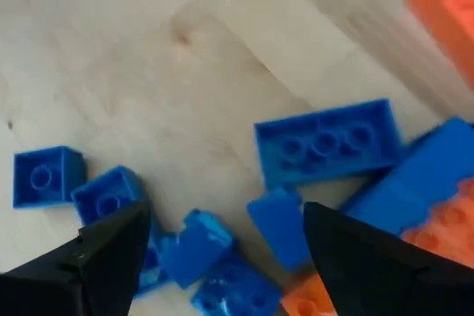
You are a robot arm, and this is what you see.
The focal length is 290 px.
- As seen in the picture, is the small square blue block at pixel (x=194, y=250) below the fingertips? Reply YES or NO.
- YES.
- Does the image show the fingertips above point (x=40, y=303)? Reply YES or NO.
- YES.
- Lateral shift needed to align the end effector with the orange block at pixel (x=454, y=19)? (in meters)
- 0.11 meters to the right, approximately.
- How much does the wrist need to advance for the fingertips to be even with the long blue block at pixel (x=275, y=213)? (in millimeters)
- I'd say 13 millimeters.
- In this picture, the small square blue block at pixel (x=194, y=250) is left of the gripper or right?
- Left, that's it.
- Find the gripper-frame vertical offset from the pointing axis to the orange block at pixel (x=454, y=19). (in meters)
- You'd move 0.07 meters up.
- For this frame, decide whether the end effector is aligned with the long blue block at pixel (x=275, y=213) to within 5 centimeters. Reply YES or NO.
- YES
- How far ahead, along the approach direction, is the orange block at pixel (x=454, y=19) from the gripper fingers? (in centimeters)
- Around 6 centimeters forward.
